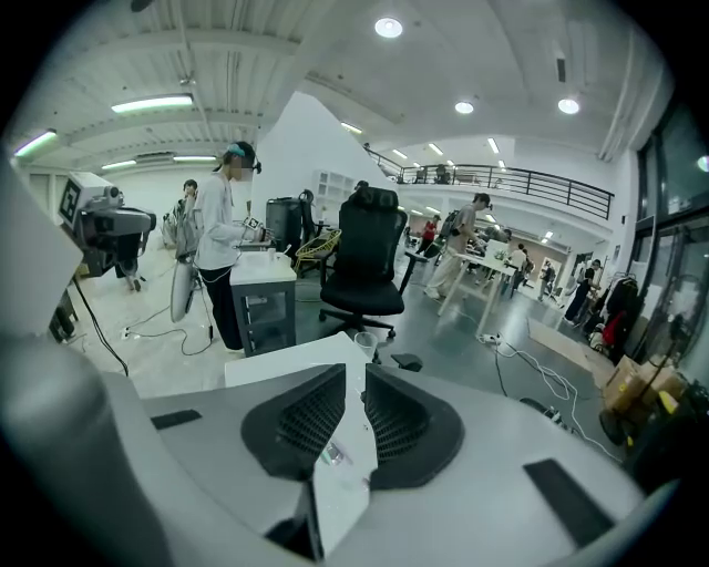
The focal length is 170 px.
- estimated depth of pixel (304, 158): 9 feet
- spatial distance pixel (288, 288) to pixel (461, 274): 5 feet
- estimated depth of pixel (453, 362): 4 feet
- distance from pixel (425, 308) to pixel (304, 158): 11 feet
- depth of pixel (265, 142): 7 feet
